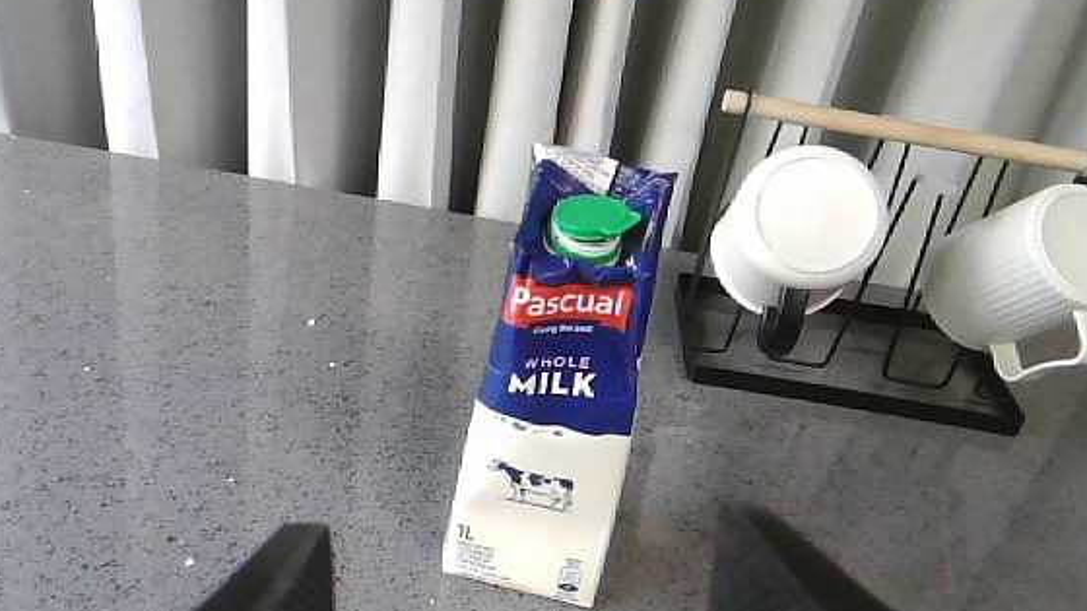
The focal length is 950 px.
[request] From the camera's point of view, is the green cap or the cup at <800, 231> farther away?
[reply] the cup
[request] Looking at this picture, how long is the cup at <800, 231>? A rough figure will do. Spell it out.
[reply] twelve centimetres
[request] is the cup at <800, 231> thinner than 4 centimetres across
Write 1 for yes and 0 for no.
[reply] 0
[request] Would a 4.4 centimetres slot accommodate the green cap widthwise? Write 1 for yes and 0 for no.
[reply] 1
[request] The green cap at <589, 222> is how far from the cup at <800, 231>? A rough figure will do. Spell it out.
[reply] twenty-two centimetres
